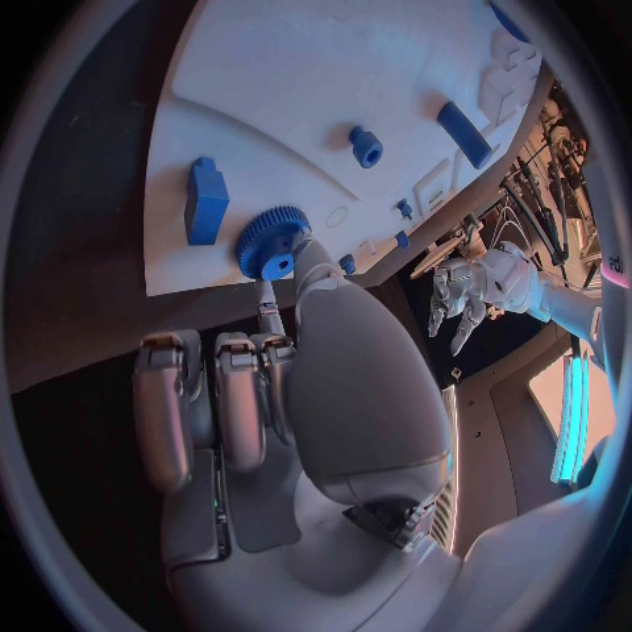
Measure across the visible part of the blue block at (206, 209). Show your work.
Physical size ≈ 3.0 cm
Edge pixels: (202, 245), (212, 160)
Size in pixels = √((212 - 202)² + (245 - 160)²) = 86 px
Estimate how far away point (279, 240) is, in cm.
11.4
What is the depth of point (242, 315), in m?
0.234
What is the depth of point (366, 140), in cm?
6.2
